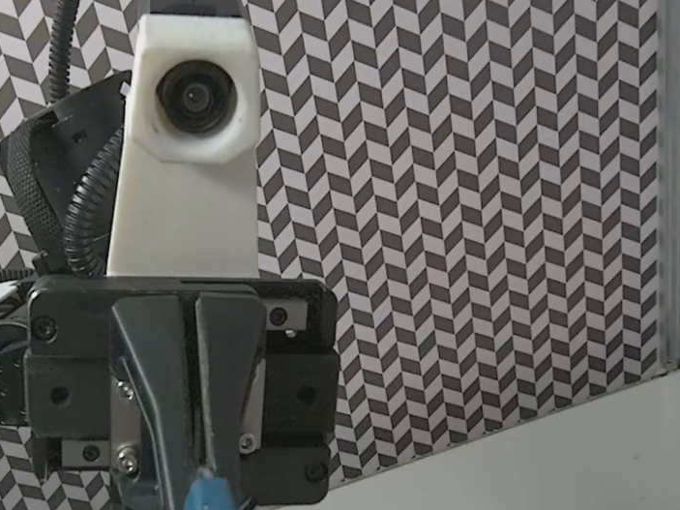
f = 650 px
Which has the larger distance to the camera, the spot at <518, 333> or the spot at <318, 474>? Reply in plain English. Between the spot at <518, 333> and the spot at <318, 474>, the greater distance from the camera belongs to the spot at <518, 333>.
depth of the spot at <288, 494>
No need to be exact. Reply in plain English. Relative to the camera, the spot at <288, 494> sits at a depth of 206 mm.
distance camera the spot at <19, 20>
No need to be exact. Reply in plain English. In camera coordinates, the spot at <19, 20> has a depth of 583 mm.
